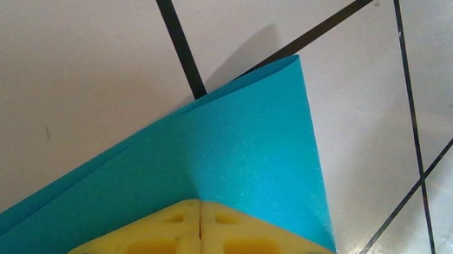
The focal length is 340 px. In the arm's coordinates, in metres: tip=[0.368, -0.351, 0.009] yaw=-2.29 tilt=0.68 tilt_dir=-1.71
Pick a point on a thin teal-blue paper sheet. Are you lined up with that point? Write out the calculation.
Thin teal-blue paper sheet: pixel (237, 148)
Spot straight below the gripper: (193, 217)
Offset right in the picture ≈ 0.013 m
Offset up in the picture ≈ 0.018 m
Picture right, in the arm's axes = (cos(yaw), sin(yaw)) = (cos(-2.29), sin(-2.29)) = (-0.659, -0.752)
Picture up, in the arm's axes = (-sin(yaw), cos(yaw)) = (0.752, -0.659)
Move = offset right * picture right + offset up * picture up = 0.013 * (-0.659, -0.752) + 0.018 * (0.752, -0.659) = (0.005, -0.022) m
Target = tip + move = (0.368, -0.351) + (0.005, -0.022) = (0.373, -0.373) m
Distance to move = sqrt(0.005^2 + (-0.022)^2) = 0.023 m
Lined up (within 0.02 m)? 0.023 >= 0.02, so no
